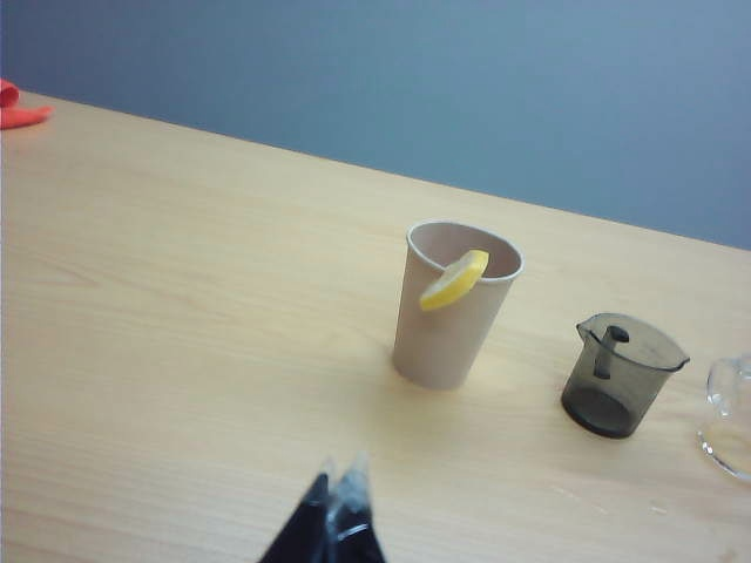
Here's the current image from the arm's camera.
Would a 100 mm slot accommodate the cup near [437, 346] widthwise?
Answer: Yes.
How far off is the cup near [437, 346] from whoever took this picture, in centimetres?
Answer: 32.7 cm.
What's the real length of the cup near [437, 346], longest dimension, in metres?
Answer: 0.109 m.
